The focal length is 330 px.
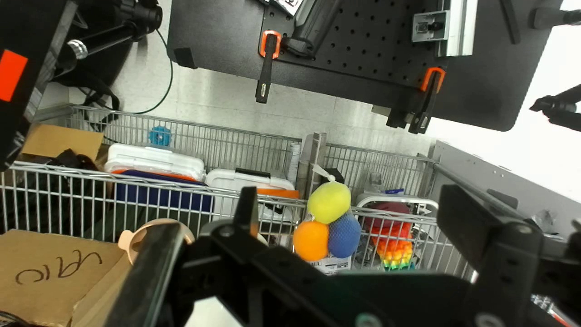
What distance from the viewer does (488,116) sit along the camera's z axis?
0.57m

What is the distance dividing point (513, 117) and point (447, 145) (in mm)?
648

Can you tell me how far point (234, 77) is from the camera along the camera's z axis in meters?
1.26

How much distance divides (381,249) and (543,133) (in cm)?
55.5

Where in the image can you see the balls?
(327, 206)

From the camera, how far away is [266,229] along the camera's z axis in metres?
1.03

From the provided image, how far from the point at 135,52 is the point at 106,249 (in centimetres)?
86.1

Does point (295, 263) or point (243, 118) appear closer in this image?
point (295, 263)

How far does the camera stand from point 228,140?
1.28 meters

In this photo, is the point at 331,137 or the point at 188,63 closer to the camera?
the point at 188,63

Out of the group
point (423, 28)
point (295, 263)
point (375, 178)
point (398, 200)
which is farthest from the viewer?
point (375, 178)

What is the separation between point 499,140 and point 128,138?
1309mm

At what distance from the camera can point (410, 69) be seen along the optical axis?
0.54 m

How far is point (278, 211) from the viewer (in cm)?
101.6

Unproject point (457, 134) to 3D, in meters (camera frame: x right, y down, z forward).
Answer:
(0.633, -0.110, 1.254)

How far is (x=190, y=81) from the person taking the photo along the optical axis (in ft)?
4.13

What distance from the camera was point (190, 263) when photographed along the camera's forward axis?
0.11 metres

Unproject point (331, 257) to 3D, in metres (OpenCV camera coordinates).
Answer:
(0.079, 0.179, 0.633)
